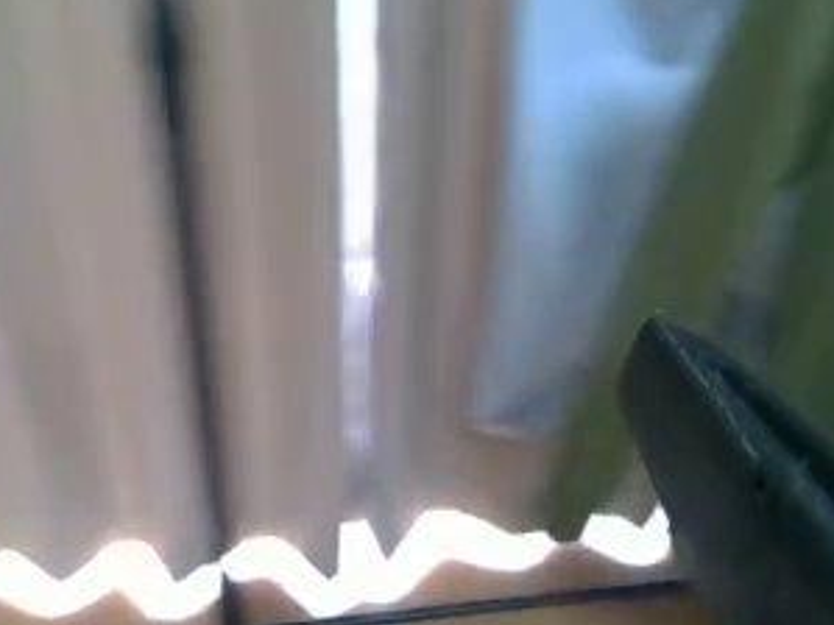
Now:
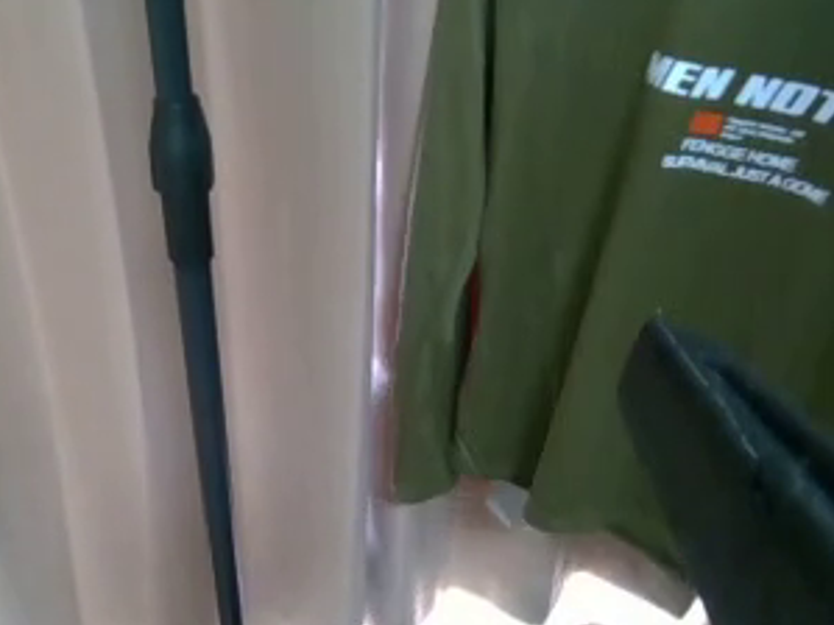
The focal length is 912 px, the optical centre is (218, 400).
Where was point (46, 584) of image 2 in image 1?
[71, 450]
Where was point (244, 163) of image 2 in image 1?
[237, 77]
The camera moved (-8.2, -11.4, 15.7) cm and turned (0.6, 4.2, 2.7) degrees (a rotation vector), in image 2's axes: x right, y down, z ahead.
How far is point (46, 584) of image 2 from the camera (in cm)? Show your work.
Match in image 1: (71, 450)
Lens distortion: small
Without the rotation = (71, 450) rotated by (-0.6, -4.2, -2.7) degrees = (4, 469)
Parallax in y = 469 − 584 = -115 px
Pixels from centre = 469 − 400 = 69 px
Depth = (focal length × move down − pixels from centre × move ahead) ÷ parallax = (912 × (-11.4) − 69 × 15.7) ÷ (-115) = (-10396.8 − 1083.3) ÷ (-115) = -11480.1 ÷ (-115) = 99.8 cm
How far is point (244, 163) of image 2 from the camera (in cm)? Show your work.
Match in image 1: (237, 77)
Lens distortion: small
Without the rotation = (237, 77) rotated by (-0.6, -4.2, -2.7) degrees = (155, 88)
Parallax in x = 155 − 244 = -89 px
Pixels from centre = 155 − 218 = -63 px
Depth = (focal length × move right − pixels from centre × move ahead) ÷ parallax = (912 × (-8.2) − (-63) × 15.7) ÷ (-89) = (-7478.4 − (-989.1)) ÷ (-89) = -6489.3 ÷ (-89) = 72.9 cm
